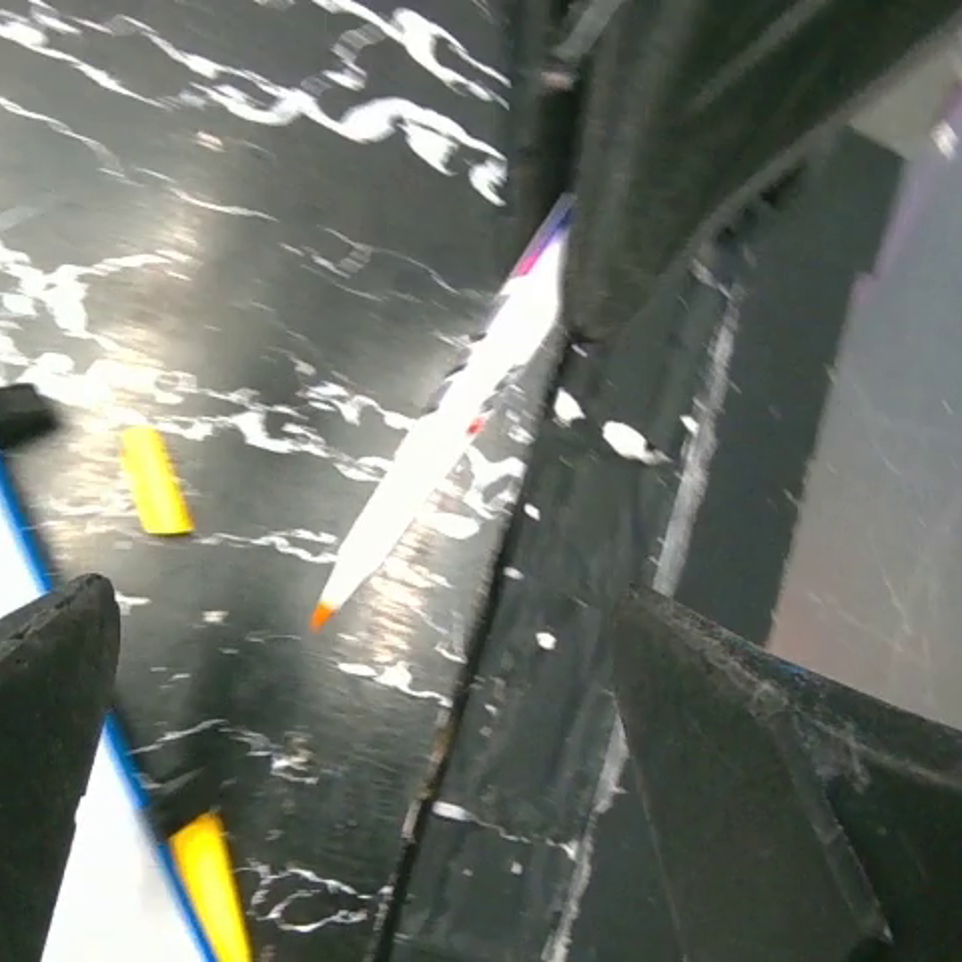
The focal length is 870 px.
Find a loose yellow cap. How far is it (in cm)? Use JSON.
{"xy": [159, 484], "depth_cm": 31.9}
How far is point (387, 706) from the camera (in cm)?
33.5
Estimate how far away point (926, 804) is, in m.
0.06
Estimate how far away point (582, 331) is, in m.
0.14
